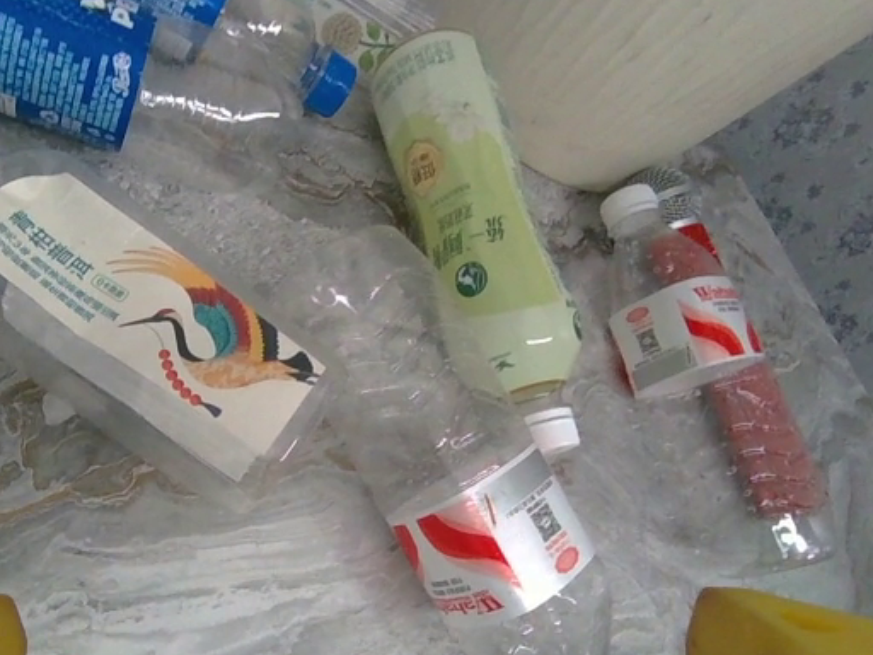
(1) To remove the blue-label bottle near 26,53 from the shot by discarding one half, left or right, which half goes?
Solution: left
(2) When shrinking the frame from the right edge only, which survives the crop longest, the crane-label bottle near 132,319 or the red-label bottle near 491,544?
Solution: the crane-label bottle
(3) In a left-right mirrored copy of the photo, which side of the crane-label bottle near 132,319 is the red-label bottle near 491,544 on, right or left?
Solution: left
(4) Placing cropped thumbnails of the pale green bottle near 461,224 and the blue-label bottle near 26,53 side by side in their original left-to-right order, which would be at the right end, the pale green bottle near 461,224 or the blue-label bottle near 26,53?
Solution: the pale green bottle
(5) With one ping from a sonar on the camera, would it pick up the echo off the pale green bottle near 461,224 after the one off the crane-label bottle near 132,319?
Solution: yes
